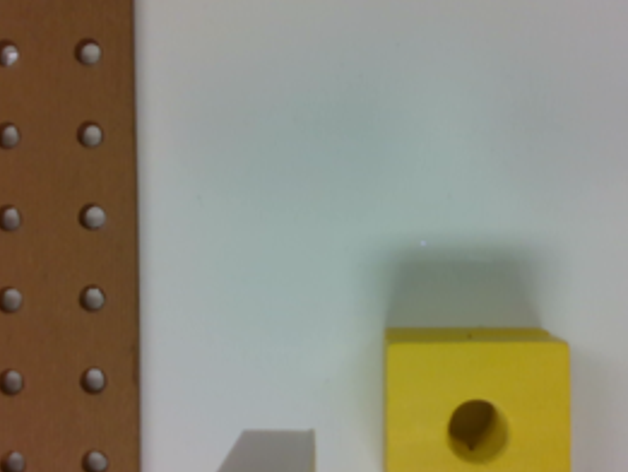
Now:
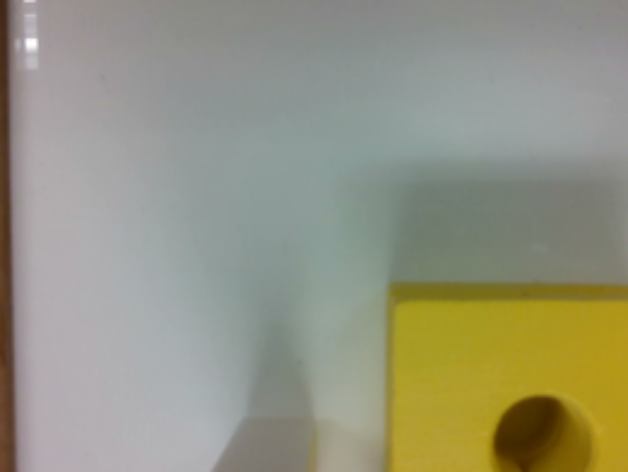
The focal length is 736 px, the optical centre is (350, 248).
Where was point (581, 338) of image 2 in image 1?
[499, 364]
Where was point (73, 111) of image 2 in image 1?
[180, 220]
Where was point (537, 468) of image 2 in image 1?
[479, 445]
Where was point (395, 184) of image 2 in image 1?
[388, 264]
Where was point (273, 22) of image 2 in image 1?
[308, 162]
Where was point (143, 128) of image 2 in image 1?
[225, 230]
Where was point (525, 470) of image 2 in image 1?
[471, 446]
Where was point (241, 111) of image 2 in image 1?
[288, 218]
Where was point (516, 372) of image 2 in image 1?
[461, 385]
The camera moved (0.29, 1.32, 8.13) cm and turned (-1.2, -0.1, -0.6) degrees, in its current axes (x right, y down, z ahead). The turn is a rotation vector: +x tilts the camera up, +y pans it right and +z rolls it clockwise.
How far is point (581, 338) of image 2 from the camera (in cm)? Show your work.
Match in image 1: (499, 364)
Lens distortion: small
Corrected for the turn = (499, 364) rotated by (1.2, 0.1, 0.6) degrees = (499, 350)
Disparity in x = 499 − 581 = -82 px
Pixels from centre = 499 − 350 = 149 px
Depth = (focal length × move right − pixels from centre × move ahead) / disparity = (736 × 0.29 − 149 × 8.13) / (-82) = (213.44 − 1211.37) / (-82) = -997.93 / (-82) = 12.2 cm
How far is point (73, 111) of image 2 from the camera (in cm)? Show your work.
Match in image 1: (180, 220)
Lens distortion: small
Corrected for the turn = (180, 220) rotated by (1.2, 0.1, 0.6) degrees = (182, 203)
Disparity in x = 182 − 73 = 109 px
Pixels from centre = 182 − 350 = -168 px
Depth = (focal length × move right − pixels from centre × move ahead) / disparity = (736 × 0.29 − (-168) × 8.13) / 109 = (213.44 − (-1365.84)) / 109 = 1579.28 / 109 = 14.5 cm
